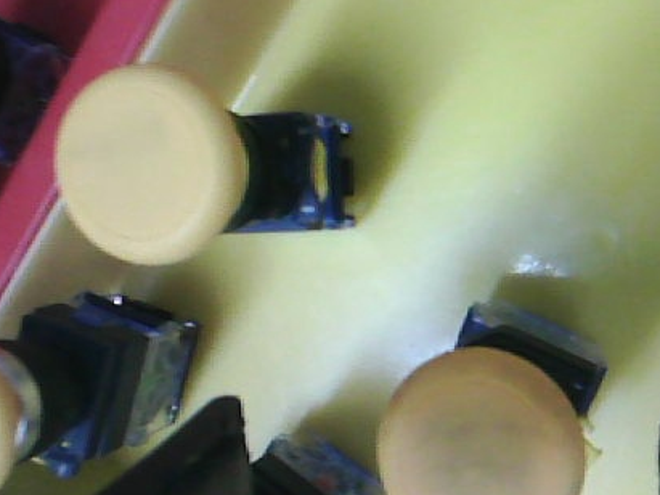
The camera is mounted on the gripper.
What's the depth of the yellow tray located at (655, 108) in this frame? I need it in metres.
0.208

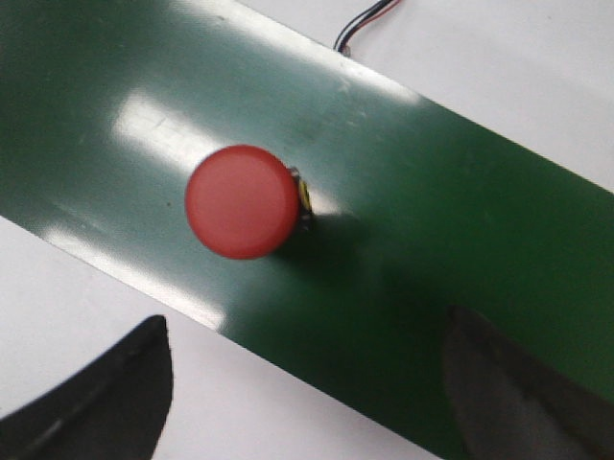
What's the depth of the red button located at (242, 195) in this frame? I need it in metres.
0.130

